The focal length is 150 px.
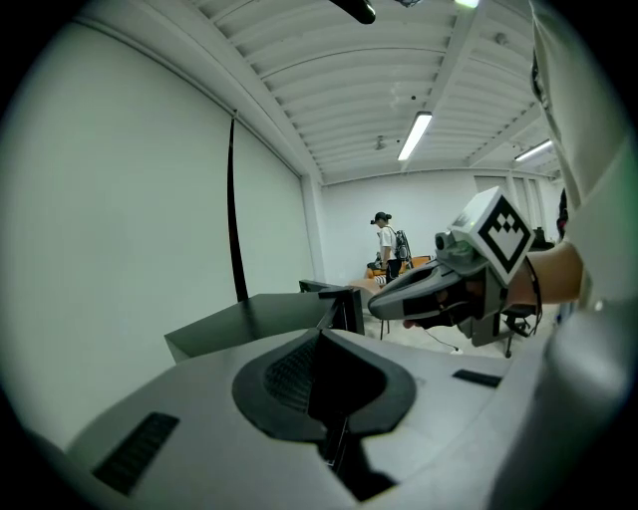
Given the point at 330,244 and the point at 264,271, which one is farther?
the point at 330,244

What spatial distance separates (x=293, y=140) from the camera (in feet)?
6.174

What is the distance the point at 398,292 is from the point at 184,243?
3.292 feet

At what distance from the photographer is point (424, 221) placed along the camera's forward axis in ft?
10.461

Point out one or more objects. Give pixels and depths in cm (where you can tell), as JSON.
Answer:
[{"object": "person", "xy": [387, 245]}, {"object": "fridge", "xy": [254, 321], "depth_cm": 33.8}]

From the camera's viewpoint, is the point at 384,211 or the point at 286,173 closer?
the point at 286,173

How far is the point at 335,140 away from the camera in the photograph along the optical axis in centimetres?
221.7

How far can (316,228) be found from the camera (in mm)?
2785

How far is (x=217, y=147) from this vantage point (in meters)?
0.905

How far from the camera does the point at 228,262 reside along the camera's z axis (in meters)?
1.021

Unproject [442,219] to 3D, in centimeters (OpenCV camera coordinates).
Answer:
(304.5, -87.5, 306.9)

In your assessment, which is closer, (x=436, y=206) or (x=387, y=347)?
(x=387, y=347)

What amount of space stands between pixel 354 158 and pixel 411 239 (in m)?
2.288

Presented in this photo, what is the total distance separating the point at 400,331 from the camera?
5.680 ft

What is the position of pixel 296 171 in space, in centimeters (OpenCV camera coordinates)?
(-41.1, -151.9, 252.2)

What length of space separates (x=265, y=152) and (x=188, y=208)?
1330 millimetres

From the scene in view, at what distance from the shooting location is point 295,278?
2.047 m

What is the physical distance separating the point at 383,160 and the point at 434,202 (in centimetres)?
163.3
